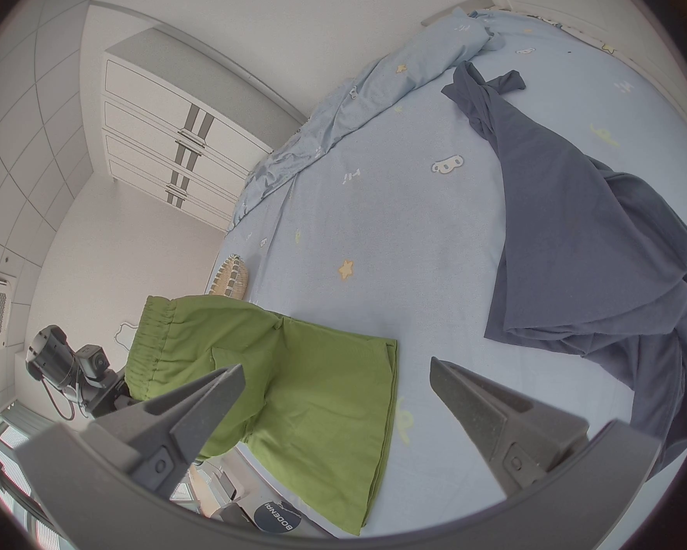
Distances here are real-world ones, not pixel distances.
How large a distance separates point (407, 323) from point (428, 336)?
0.030 meters

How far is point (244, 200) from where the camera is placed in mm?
992

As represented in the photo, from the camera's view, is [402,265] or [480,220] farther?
[402,265]

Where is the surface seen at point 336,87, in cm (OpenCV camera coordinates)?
(-3.4, -137.3, 113.4)

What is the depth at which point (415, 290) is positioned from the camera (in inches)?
9.64

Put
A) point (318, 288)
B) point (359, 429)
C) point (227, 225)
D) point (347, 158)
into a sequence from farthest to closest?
point (227, 225)
point (347, 158)
point (318, 288)
point (359, 429)

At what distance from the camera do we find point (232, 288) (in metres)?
0.533

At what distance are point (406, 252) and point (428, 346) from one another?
127mm

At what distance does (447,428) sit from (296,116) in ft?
6.401

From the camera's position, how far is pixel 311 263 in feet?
1.373

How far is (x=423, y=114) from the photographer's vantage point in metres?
0.347

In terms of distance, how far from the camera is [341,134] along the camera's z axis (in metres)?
0.545

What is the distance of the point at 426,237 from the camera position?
25.8 cm

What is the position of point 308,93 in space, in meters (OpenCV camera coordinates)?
(-0.246, -1.386, 1.187)

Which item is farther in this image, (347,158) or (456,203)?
(347,158)

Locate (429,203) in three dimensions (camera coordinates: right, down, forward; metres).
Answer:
(0.126, -0.102, 0.273)

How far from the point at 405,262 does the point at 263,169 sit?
96.7 cm

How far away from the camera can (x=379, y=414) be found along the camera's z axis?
0.206 metres

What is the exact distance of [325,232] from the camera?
0.426 m

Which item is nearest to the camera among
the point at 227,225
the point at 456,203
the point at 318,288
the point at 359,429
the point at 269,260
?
the point at 359,429

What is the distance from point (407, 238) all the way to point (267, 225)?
1.924ft

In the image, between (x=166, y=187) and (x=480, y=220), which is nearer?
(x=480, y=220)

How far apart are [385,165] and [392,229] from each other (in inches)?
6.51
